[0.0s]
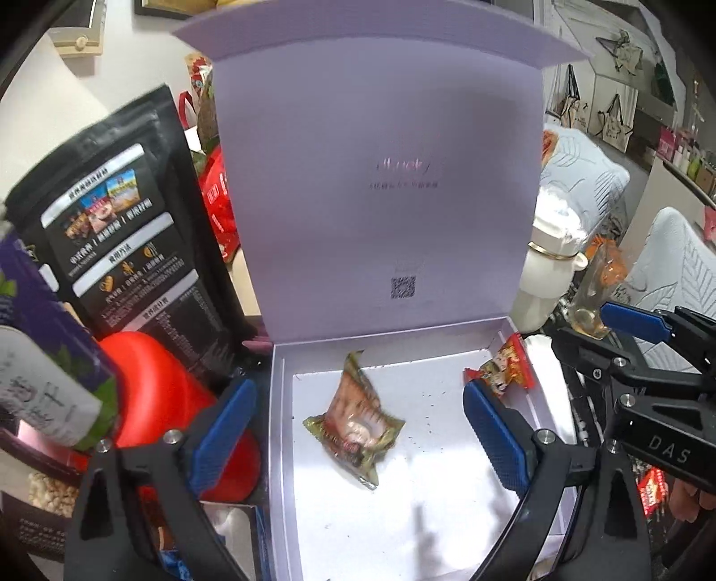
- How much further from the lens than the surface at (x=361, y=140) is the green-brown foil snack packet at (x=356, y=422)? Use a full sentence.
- Behind the surface at (x=361, y=140), at a greater camera distance, sits the green-brown foil snack packet at (x=356, y=422), by 1.3 in.
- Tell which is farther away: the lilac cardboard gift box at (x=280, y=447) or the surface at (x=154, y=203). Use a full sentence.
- Between the lilac cardboard gift box at (x=280, y=447) and the surface at (x=154, y=203), the one lying at greater depth is the lilac cardboard gift box at (x=280, y=447).
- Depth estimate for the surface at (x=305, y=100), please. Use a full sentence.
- The surface at (x=305, y=100) has a depth from the camera of 4.9 in.
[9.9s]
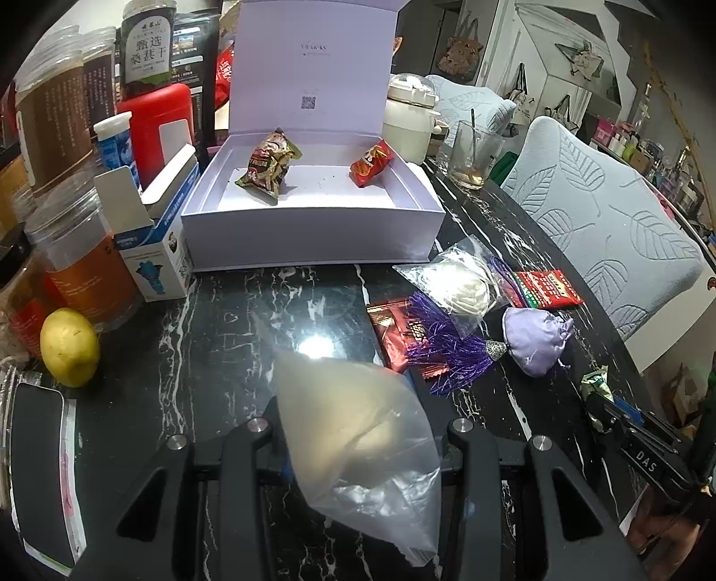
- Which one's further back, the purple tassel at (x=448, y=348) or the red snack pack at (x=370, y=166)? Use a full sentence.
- Checking the purple tassel at (x=448, y=348) against the red snack pack at (x=370, y=166), the farther from the camera turns out to be the red snack pack.
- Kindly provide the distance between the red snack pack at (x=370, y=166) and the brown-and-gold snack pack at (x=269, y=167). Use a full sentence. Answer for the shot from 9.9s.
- The red snack pack at (x=370, y=166) and the brown-and-gold snack pack at (x=269, y=167) are 5.2 in apart.
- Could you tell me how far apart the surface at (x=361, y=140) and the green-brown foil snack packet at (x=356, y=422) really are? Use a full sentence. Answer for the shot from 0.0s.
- The distance of the surface at (x=361, y=140) from the green-brown foil snack packet at (x=356, y=422) is about 7.1 in.
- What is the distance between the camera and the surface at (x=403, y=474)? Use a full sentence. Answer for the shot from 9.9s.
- The photo places the surface at (x=403, y=474) at a depth of 2.5 in.
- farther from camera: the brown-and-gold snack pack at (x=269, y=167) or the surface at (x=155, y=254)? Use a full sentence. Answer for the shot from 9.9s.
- Seen from the camera, of the brown-and-gold snack pack at (x=269, y=167) and the surface at (x=155, y=254) the further one is the brown-and-gold snack pack at (x=269, y=167).
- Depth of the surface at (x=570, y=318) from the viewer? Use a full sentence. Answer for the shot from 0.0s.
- Measured from the camera, the surface at (x=570, y=318) is 11.4 in away.
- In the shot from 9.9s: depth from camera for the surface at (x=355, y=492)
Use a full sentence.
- In camera coordinates, the surface at (x=355, y=492) has a depth of 2.4 in.
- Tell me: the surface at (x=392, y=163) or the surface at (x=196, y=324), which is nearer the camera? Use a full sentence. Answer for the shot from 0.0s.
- Of the surface at (x=392, y=163) and the surface at (x=196, y=324), nearest the camera position is the surface at (x=392, y=163).
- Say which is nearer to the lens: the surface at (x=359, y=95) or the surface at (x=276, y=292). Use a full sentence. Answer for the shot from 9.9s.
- Of the two, the surface at (x=359, y=95) and the surface at (x=276, y=292), the one nearest the camera is the surface at (x=276, y=292).
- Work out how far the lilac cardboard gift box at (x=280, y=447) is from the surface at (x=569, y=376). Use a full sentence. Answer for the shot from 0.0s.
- The 3D distance between the lilac cardboard gift box at (x=280, y=447) and the surface at (x=569, y=376) comes to 12.4 in.
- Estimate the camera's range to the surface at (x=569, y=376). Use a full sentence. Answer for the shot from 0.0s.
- The camera is separated from the surface at (x=569, y=376) by 9.6 in.
